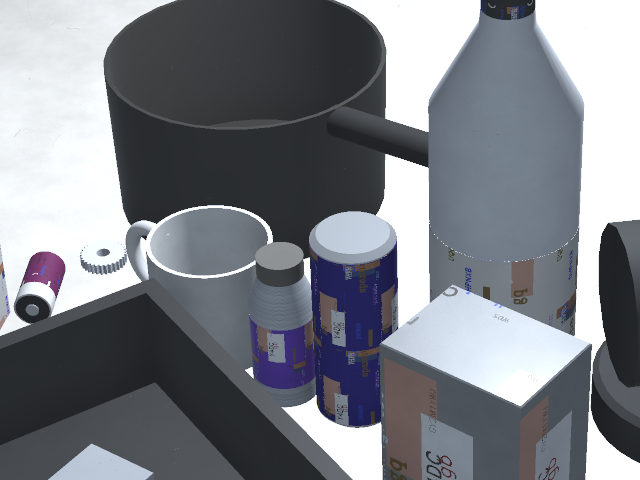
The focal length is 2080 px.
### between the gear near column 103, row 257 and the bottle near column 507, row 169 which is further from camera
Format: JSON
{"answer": "gear"}

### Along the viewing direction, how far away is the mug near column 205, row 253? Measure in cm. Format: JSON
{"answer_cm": 140}

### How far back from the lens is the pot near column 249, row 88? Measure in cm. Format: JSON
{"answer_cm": 160}

